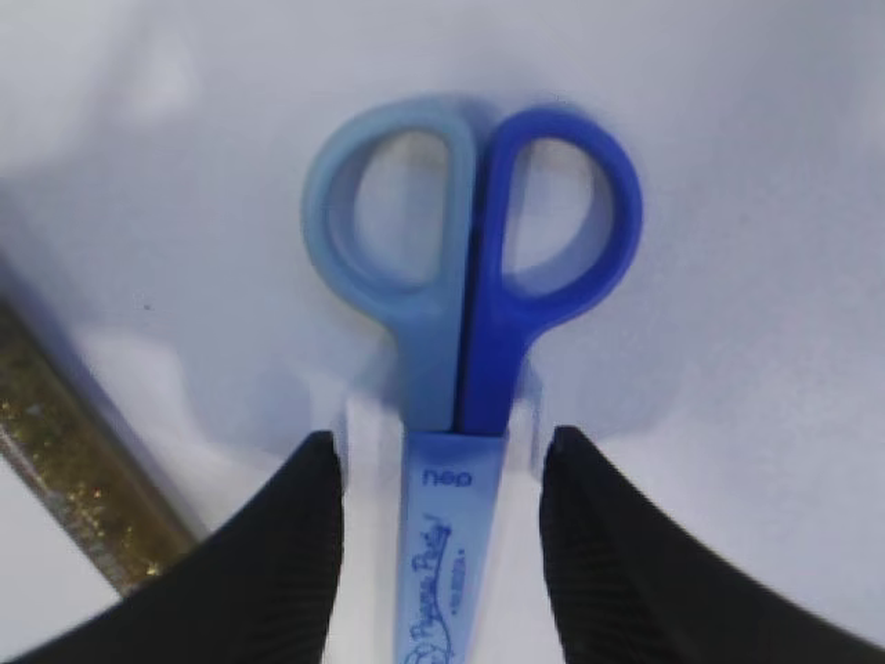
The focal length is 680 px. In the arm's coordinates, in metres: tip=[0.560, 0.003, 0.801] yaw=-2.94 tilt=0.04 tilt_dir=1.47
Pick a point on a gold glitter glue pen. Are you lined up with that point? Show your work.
Gold glitter glue pen: at (57, 443)
Spot straight below the gripper: (438, 448)
Offset right in the picture ≈ -0.062 m
Offset up in the picture ≈ 0.007 m
Picture right, in the arm's axes = (cos(yaw), sin(yaw)) = (cos(-2.94), sin(-2.94)) = (-0.980, -0.200)
Picture up, in the arm's axes = (-sin(yaw), cos(yaw)) = (0.200, -0.980)
Move = offset right × picture right + offset up × picture up = -0.062 × (-0.980, -0.200) + 0.007 × (0.200, -0.980) = (0.062, 0.006) m
New position = tip + move = (0.560, 0.003) + (0.062, 0.006) = (0.622, 0.009) m
Distance to move = √(0.062² + 0.006²) = 0.062 m
Lined up (within 0.02 m)? 0.062 ≥ 0.02, so no
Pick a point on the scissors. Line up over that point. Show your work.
Scissors: at (462, 328)
Spot straight below the gripper: (438, 448)
Offset right in the picture ≈ 0.004 m
Offset up in the picture ≈ 0.024 m
Picture right, in the arm's axes = (cos(yaw), sin(yaw)) = (cos(-2.94), sin(-2.94)) = (-0.980, -0.200)
Picture up, in the arm's axes = (-sin(yaw), cos(yaw)) = (0.200, -0.980)
Move = offset right × picture right + offset up × picture up = 0.004 × (-0.980, -0.200) + 0.024 × (0.200, -0.980) = (0.001, -0.024) m
New position = tip + move = (0.560, 0.003) + (0.001, -0.024) = (0.561, -0.021) m
Distance to move = √(0.001² + (-0.024)²) = 0.024 m
Lined up before moving (within 0.02 m)? 0.024 ≥ 0.02, so no
